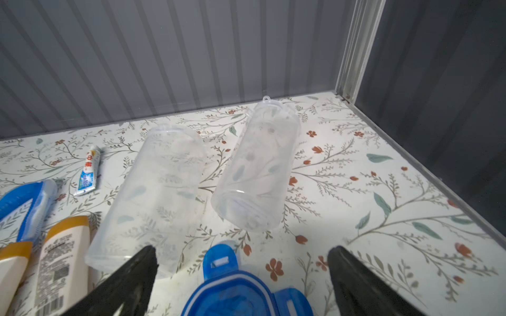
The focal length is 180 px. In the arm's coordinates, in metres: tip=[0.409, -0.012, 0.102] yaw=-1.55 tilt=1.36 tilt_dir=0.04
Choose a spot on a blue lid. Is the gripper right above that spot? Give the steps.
Blue lid: at (232, 293)
Going straight down, the gripper lands at: (254, 305)
Gap right in the image ≈ -0.019 m
Gap up in the image ≈ 0.007 m
Image right, in the arm's axes = (cos(yaw), sin(yaw)) = (cos(-1.55), sin(-1.55)) = (0.021, -1.000)
Image up, in the arm's axes = (-sin(yaw), cos(yaw)) = (1.000, 0.021)
Move = gap right × image right + gap up × image up = -0.019 × (0.021, -1.000) + 0.007 × (1.000, 0.021) = (0.007, 0.019) m
Goal = tip + move = (0.409, -0.012) + (0.007, 0.019) = (0.416, 0.007) m
Distance to move = √(0.007² + 0.019²) = 0.02025 m
Lined up (within 0.02 m)? 0.02025 ≥ 0.02, so no
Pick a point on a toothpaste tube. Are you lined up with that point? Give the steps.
Toothpaste tube: at (87, 186)
Going straight down, the gripper lands at: (254, 305)
Gap right in the image ≈ -0.240 m
Gap up in the image ≈ 0.131 m
Image right, in the arm's axes = (cos(yaw), sin(yaw)) = (cos(-1.55), sin(-1.55)) = (0.021, -1.000)
Image up, in the arm's axes = (-sin(yaw), cos(yaw)) = (1.000, 0.021)
Move = gap right × image right + gap up × image up = -0.240 × (0.021, -1.000) + 0.131 × (1.000, 0.021) = (0.126, 0.243) m
Goal = tip + move = (0.409, -0.012) + (0.126, 0.243) = (0.535, 0.231) m
Distance to move = √(0.126² + 0.243²) = 0.274 m
Lined up (within 0.02 m)? 0.274 ≥ 0.02, so no
